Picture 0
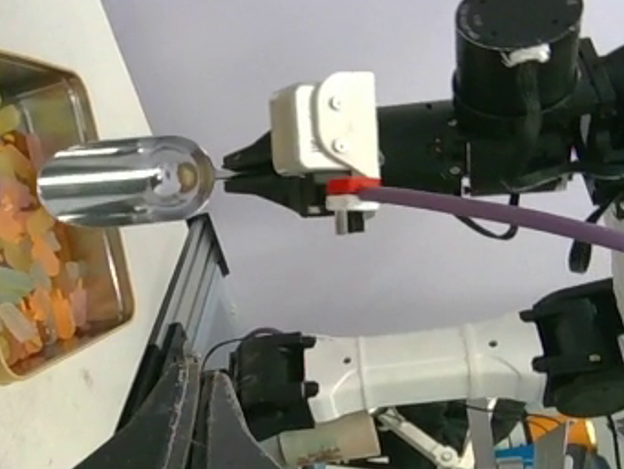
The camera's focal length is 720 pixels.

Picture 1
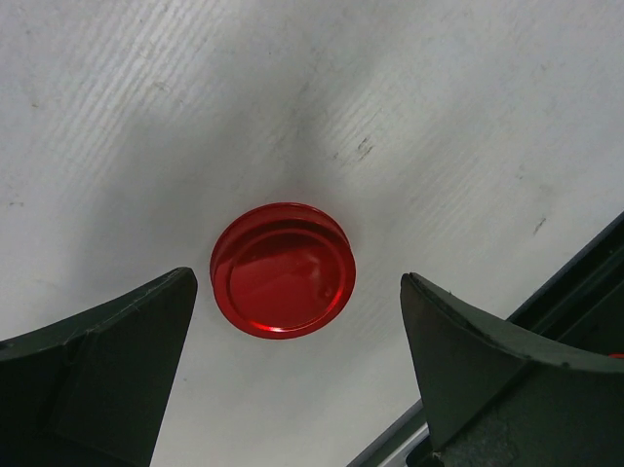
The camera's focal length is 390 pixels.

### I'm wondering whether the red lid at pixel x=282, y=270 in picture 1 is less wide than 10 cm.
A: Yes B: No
A

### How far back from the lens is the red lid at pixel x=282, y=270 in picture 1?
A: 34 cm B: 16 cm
B

